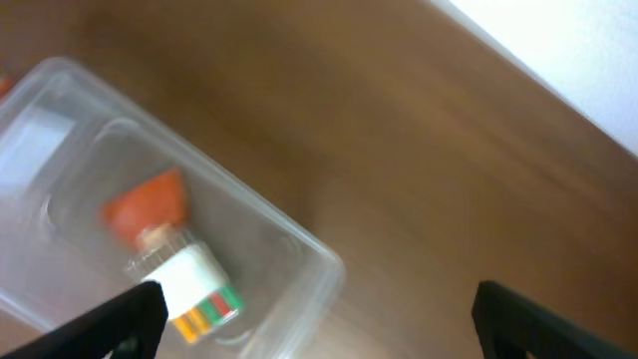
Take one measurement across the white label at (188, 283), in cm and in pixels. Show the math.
True size ≈ 5.5 cm
Edges: (170, 257), (201, 302)
Apparent size = √((201 - 170)² + (302 - 257)²) = 55 px
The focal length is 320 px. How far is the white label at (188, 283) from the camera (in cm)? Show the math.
Depth = focal length · true size / apparent size = 320 · 5.5 / 55 = 32.0 cm
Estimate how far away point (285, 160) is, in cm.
38.9
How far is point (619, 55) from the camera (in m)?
0.353
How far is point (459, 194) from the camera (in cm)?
41.9
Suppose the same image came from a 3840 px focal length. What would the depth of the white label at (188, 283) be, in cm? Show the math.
Depth = focal length · true size / apparent size = 3840 · 5.5 / 55 = 384.0 cm
